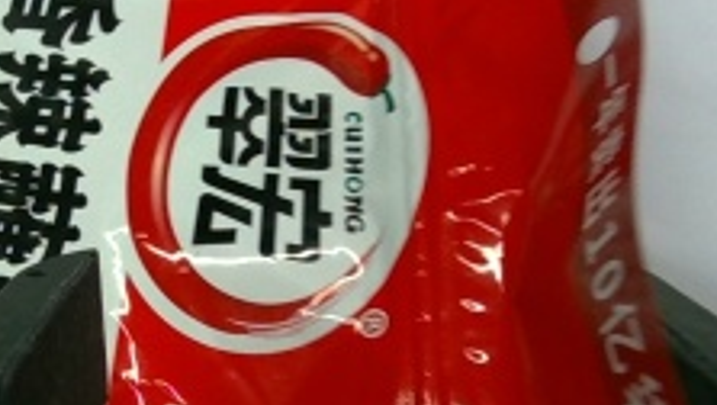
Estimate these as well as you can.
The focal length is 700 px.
Checking: how far is the packet at x=278, y=188 from my camera right now? No need to be exact.
5 inches.
So which is further, the surface at x=284, y=306 or the surface at x=4, y=88?
The surface at x=4, y=88.
How far is the surface at x=110, y=85 from where the picture was taken? No need to be exact.
6 inches.
Calculate the distance from the surface at x=467, y=249 to the surface at x=4, y=88. No need to be exact.
4 inches.
camera to the surface at x=236, y=162 distance pls
No need to be exact.
6 inches.
What is the distance between the camera and the surface at x=467, y=249? No need to be exact.
5 inches.
What is the distance between the camera and the surface at x=596, y=368? No need to be exact.
4 inches.
Tell me how far into the scene the surface at x=361, y=168 sits, measured from the camera. No need to be exact.
5 inches.
